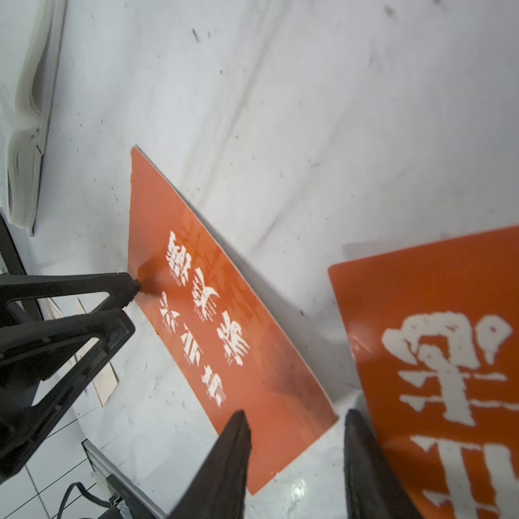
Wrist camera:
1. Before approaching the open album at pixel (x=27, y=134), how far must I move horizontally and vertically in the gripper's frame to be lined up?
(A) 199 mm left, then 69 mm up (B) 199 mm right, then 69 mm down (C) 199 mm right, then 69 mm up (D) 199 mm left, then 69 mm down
(A)
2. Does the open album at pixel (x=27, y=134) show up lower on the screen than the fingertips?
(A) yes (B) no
(B)
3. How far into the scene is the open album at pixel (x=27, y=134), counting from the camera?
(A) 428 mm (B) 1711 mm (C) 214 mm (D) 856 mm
(C)
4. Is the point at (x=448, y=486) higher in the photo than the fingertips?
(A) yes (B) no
(B)
